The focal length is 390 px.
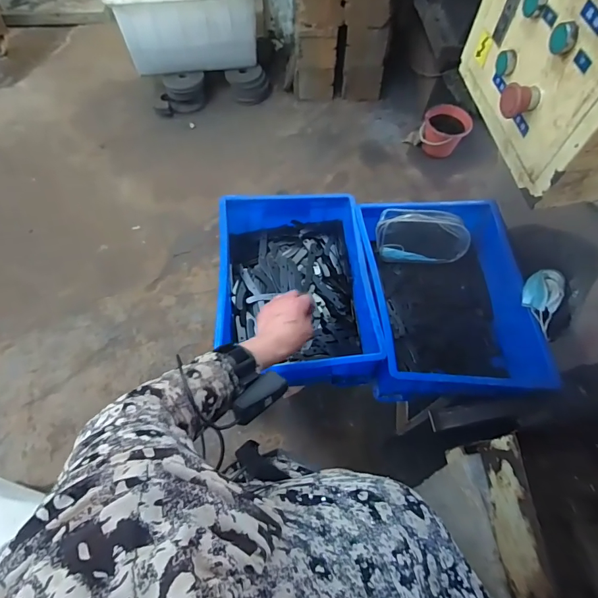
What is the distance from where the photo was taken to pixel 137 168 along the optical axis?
1.905 m

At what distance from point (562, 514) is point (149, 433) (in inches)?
27.92

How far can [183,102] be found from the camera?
2.166 metres

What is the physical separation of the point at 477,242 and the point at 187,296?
116.7 cm

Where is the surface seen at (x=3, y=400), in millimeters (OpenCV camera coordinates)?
(-1085, 374, 1431)

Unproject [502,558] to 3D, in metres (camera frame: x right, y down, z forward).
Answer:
(0.302, 0.386, 0.581)

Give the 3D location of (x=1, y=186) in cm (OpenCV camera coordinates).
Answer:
(-145.1, -55.1, 189.9)

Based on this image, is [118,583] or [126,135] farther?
[126,135]

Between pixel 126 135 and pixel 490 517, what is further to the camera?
pixel 126 135

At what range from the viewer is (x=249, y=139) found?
2.069 metres

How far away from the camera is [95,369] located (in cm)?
147.9

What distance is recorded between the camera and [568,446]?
0.745m

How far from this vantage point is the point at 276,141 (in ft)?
6.786

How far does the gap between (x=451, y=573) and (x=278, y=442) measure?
45.55 inches

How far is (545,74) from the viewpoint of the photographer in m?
0.456

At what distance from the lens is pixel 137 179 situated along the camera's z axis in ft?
6.215

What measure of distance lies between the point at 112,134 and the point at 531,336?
2.094 meters

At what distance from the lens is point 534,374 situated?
2.411 feet

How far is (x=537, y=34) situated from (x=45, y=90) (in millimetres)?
2597

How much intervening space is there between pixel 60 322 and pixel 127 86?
145.6cm

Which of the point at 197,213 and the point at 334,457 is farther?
the point at 197,213

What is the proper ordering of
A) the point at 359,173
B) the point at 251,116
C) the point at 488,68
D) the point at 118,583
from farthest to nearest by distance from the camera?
the point at 251,116
the point at 359,173
the point at 488,68
the point at 118,583

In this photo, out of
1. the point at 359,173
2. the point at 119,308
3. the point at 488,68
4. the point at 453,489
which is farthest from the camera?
the point at 359,173
